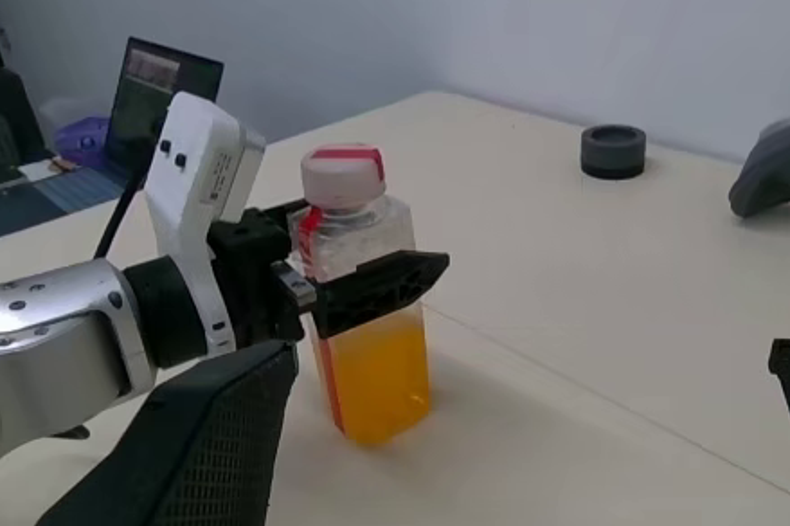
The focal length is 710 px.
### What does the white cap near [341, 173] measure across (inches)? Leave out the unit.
1.4

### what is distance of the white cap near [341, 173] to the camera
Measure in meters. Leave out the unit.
0.324

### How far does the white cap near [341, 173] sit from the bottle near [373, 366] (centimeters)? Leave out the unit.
10.4

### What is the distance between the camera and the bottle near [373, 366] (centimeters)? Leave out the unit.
37.0

